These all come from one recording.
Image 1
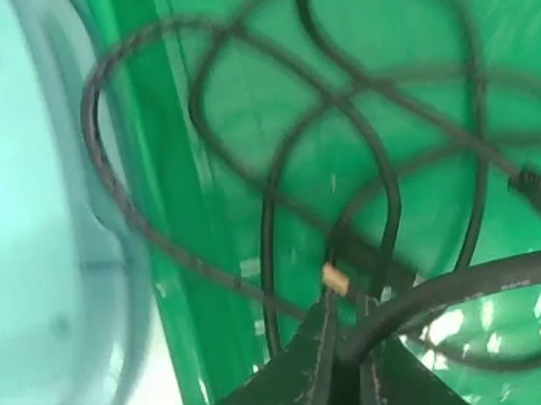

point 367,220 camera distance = 27.1 cm
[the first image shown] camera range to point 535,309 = 26.0 cm
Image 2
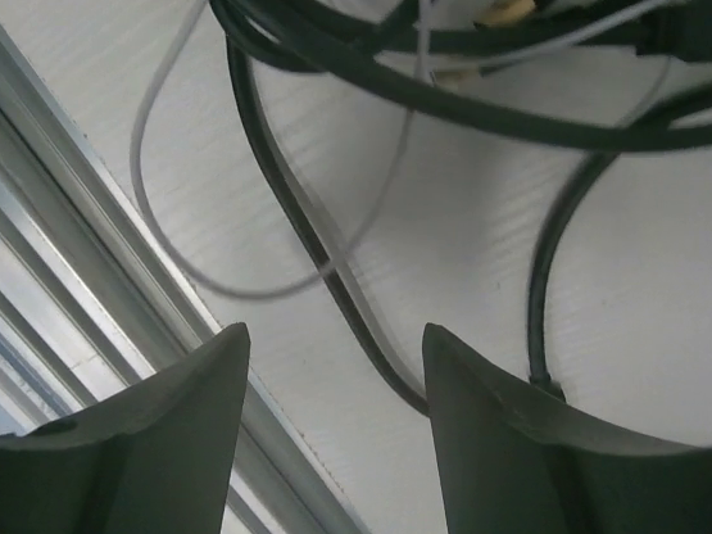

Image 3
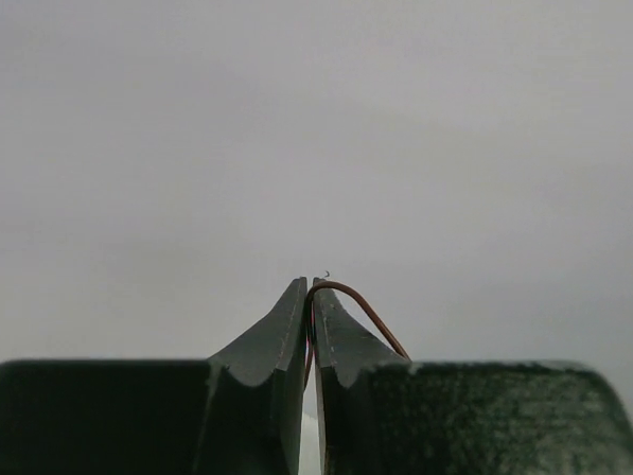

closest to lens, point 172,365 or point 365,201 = Point 172,365
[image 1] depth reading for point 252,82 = 28.3 cm
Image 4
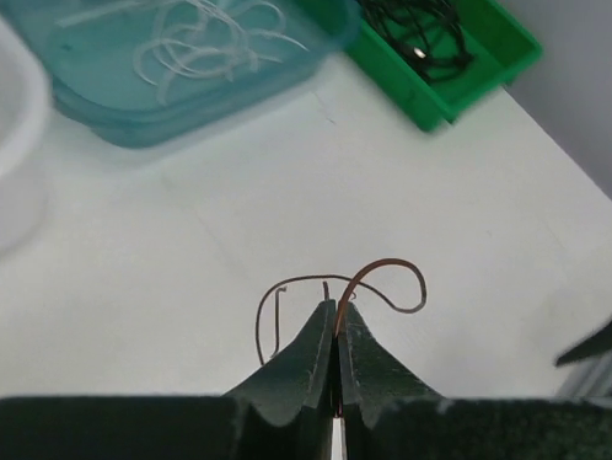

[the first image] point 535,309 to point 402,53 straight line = 13.3 cm
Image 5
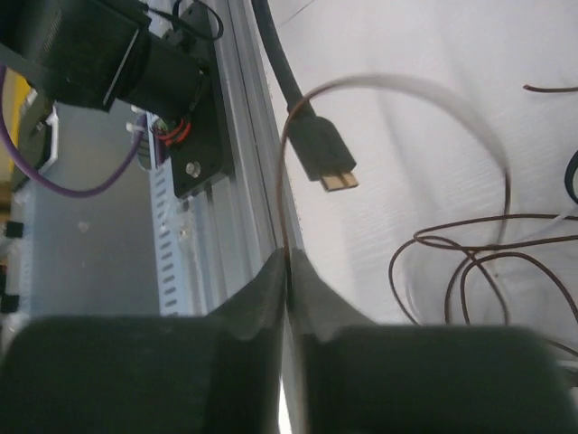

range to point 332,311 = 8.4 cm
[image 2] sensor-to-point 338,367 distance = 20.8 cm
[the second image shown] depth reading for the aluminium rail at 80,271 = 20.0 cm
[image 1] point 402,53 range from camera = 27.8 cm
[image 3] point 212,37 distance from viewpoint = 32.0 cm
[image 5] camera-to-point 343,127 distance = 23.2 cm
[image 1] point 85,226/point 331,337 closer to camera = Point 331,337
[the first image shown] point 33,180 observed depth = 29.0 cm
